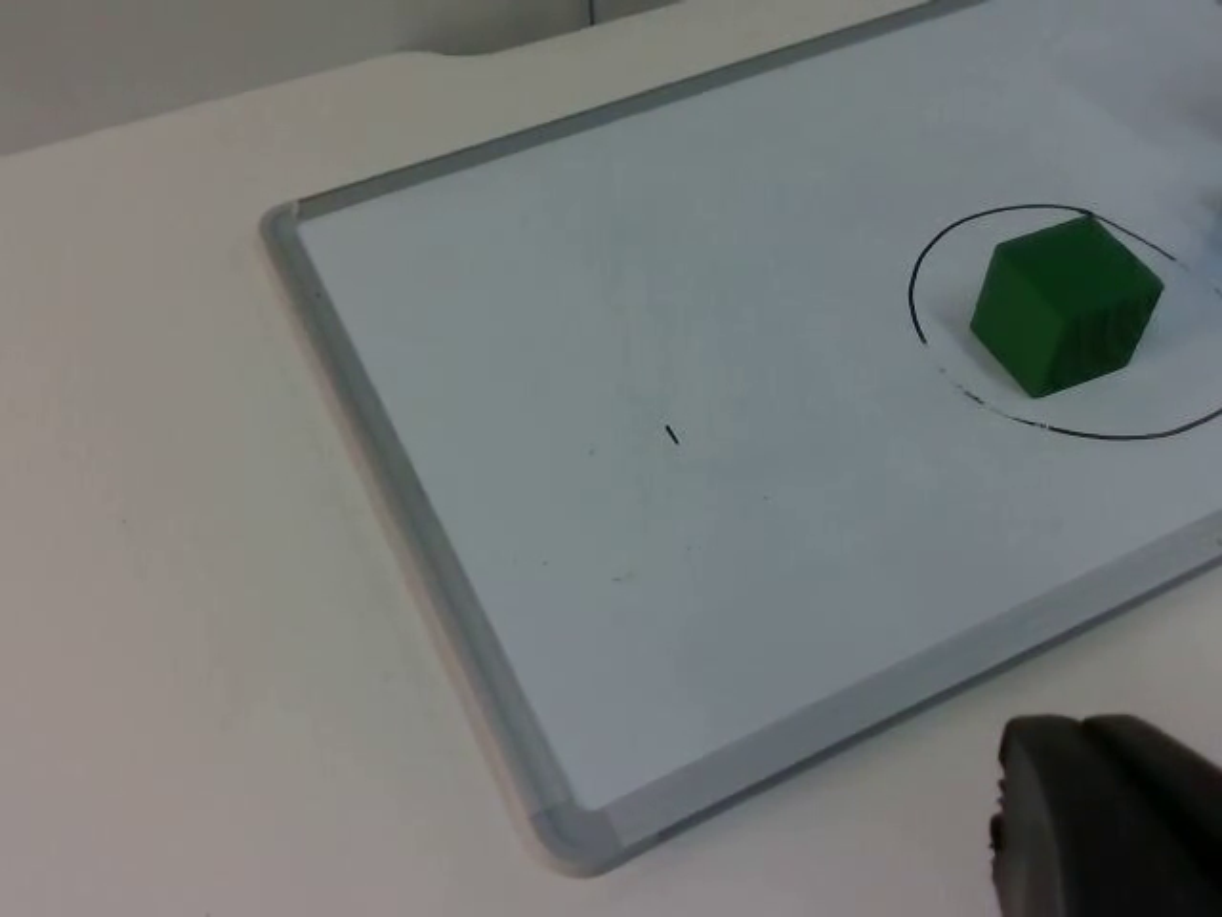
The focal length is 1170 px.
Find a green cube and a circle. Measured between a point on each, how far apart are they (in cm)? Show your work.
Green cube: at (1066, 304), depth ≈ 47.2 cm
Circle: at (1169, 392), depth ≈ 50.6 cm
Offset across the image ≈ 6.5 cm
Depth offset = 50.6 − 47.2 = 3.4 cm
Total distance = √(offset across the image² + depth offset²) = √(6.5² + 3.4²) = 7.3 cm
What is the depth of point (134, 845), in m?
0.398
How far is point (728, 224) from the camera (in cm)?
59.2
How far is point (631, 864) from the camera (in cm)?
38.7
